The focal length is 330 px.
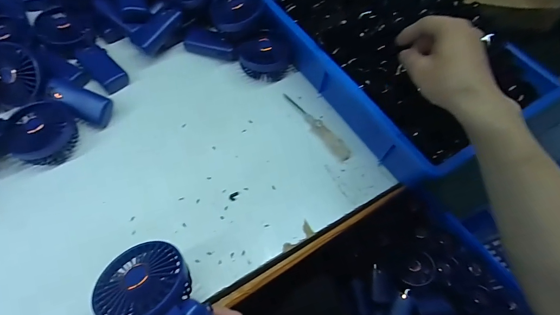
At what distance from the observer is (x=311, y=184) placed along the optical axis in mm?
465

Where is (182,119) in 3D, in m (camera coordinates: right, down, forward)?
(-0.152, -0.058, 0.499)

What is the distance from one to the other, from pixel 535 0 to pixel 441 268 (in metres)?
0.602

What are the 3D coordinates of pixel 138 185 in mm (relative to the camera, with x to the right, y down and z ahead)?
(-194, 38, 432)

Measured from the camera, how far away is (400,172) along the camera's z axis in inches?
18.22

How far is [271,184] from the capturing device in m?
0.457

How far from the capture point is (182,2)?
0.547 m

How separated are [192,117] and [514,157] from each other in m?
0.407

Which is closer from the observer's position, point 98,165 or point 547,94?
point 98,165

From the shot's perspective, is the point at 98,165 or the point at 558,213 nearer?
the point at 558,213

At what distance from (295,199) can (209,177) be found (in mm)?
123

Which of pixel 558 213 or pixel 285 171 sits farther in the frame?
pixel 285 171

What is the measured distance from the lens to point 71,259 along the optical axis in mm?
377

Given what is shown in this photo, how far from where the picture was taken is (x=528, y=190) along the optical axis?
0.342 meters

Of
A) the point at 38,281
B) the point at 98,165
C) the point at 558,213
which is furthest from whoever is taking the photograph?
the point at 98,165

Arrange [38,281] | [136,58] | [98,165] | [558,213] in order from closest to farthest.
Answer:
[558,213] → [38,281] → [98,165] → [136,58]

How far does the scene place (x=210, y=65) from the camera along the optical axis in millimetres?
557

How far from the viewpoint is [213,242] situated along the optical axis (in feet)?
1.326

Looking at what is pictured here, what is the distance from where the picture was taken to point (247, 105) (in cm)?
52.7

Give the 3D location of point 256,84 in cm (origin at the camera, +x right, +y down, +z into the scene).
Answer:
(-4.0, -12.1, 55.2)

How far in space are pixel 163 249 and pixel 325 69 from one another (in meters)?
0.341

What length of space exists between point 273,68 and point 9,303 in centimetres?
47.4

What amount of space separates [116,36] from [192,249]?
0.397 m
